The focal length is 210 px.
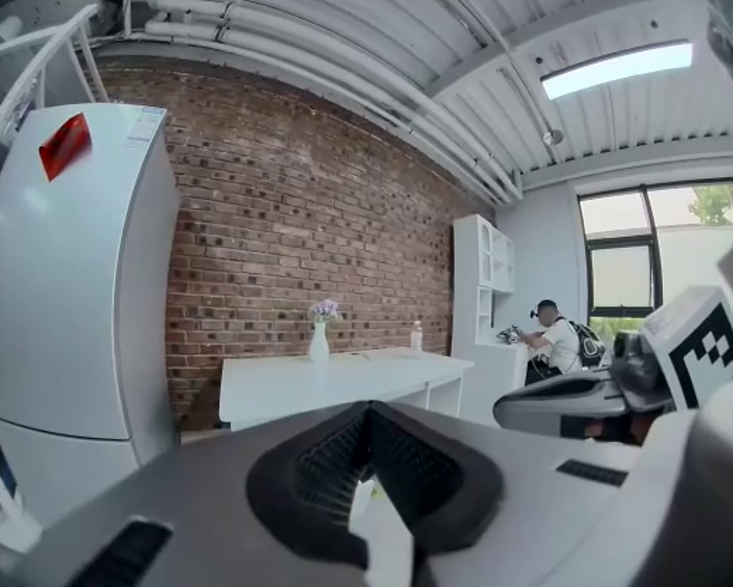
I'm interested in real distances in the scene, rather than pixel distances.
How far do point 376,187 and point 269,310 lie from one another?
44.23 inches

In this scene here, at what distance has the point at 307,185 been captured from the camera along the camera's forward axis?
1175 mm

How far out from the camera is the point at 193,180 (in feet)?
2.690

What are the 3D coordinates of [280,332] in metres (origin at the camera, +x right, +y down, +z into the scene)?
(-0.459, 0.209, 1.079)

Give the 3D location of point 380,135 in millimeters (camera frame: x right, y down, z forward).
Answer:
(111, -1292, 1513)

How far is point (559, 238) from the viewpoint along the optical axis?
2.069 metres

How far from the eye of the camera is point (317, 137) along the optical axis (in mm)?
1202

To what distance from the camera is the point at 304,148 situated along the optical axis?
1.158m

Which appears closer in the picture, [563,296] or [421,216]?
[421,216]

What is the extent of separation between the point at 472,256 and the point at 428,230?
0.458 meters

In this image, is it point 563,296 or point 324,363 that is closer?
point 324,363

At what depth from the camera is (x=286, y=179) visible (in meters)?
1.102

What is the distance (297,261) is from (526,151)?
9.571ft

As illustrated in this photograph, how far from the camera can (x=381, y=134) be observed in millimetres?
1523

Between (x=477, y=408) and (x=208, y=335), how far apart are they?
2012mm

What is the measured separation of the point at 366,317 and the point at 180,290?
1062 millimetres

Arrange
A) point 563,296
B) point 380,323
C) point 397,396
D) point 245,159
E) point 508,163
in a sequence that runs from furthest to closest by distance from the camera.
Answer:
point 508,163 → point 563,296 → point 380,323 → point 245,159 → point 397,396

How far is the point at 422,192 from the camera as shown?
1.780m

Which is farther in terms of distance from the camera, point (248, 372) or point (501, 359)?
point (501, 359)

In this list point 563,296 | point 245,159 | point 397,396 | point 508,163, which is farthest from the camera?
point 508,163

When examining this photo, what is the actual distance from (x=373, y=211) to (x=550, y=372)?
2.049 meters

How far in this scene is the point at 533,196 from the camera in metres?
2.311

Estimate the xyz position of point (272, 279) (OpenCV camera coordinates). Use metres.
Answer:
(-0.495, -0.076, 1.063)
